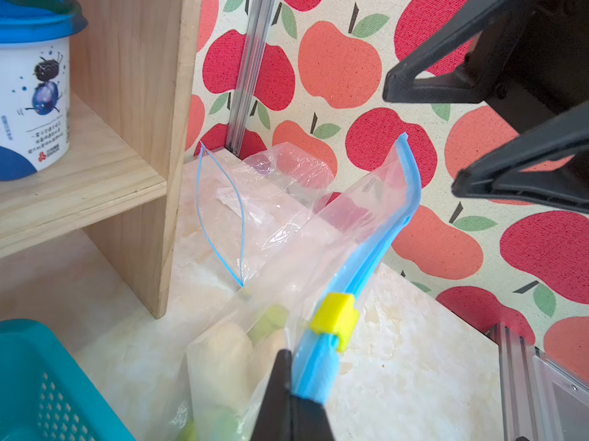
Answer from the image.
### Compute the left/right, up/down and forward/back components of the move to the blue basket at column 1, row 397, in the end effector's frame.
left 0.240 m, down 0.152 m and forward 0.077 m

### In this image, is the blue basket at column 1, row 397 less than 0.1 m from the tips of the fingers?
no

